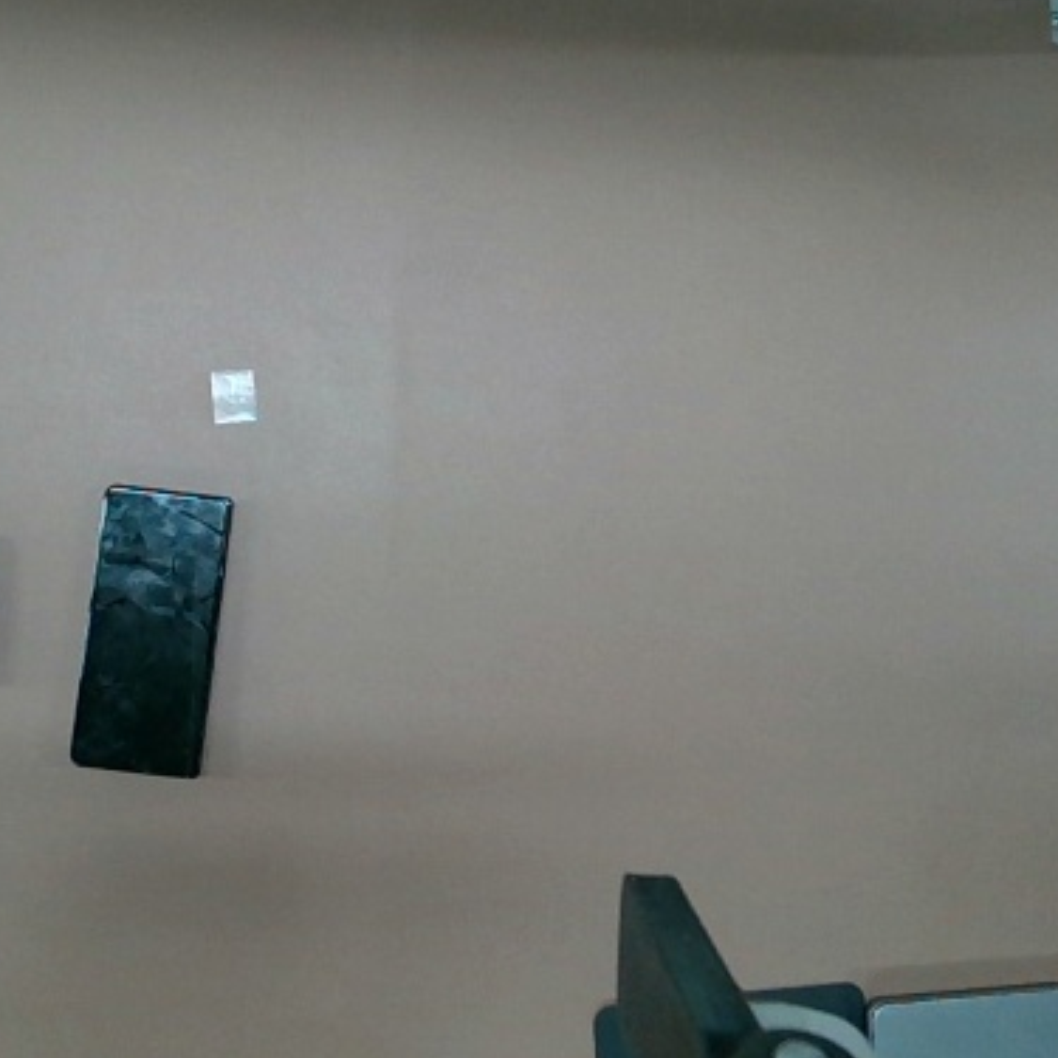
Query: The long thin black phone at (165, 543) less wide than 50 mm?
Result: No.
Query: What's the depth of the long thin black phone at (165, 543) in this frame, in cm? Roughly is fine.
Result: 61
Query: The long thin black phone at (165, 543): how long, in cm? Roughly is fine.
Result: 16
